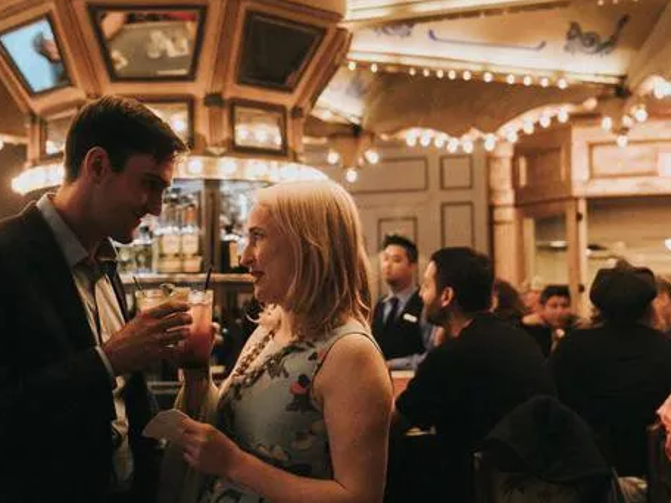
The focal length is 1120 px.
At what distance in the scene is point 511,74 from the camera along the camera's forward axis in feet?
24.7

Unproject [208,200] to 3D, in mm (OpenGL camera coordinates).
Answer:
(-634, 253, -5593)

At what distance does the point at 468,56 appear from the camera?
730 cm

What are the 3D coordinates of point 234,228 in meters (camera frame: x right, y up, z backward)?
(-0.51, 0.12, -5.71)

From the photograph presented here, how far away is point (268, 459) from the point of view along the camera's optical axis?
6.60ft

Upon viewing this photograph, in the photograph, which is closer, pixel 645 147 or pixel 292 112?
pixel 292 112

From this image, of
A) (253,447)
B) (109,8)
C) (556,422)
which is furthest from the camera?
(109,8)

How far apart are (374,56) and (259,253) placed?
524cm

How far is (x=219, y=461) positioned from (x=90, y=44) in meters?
3.71

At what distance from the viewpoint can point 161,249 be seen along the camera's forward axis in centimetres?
563

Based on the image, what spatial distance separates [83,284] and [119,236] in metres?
0.11

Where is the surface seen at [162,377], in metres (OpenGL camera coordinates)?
(-0.78, -0.57, -5.08)

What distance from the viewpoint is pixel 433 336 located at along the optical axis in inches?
254

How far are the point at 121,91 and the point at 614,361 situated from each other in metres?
2.79

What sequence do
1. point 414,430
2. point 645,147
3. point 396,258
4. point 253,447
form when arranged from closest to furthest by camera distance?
1. point 253,447
2. point 414,430
3. point 396,258
4. point 645,147

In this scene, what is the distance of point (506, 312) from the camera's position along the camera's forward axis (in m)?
6.28

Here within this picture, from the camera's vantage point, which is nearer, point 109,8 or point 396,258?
point 109,8

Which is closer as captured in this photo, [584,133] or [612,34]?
[612,34]

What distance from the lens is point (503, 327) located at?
143 inches

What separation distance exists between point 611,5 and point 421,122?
2.14 meters

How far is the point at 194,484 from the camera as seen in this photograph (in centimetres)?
208

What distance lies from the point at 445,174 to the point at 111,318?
32.0 ft

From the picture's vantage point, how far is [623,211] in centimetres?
1209
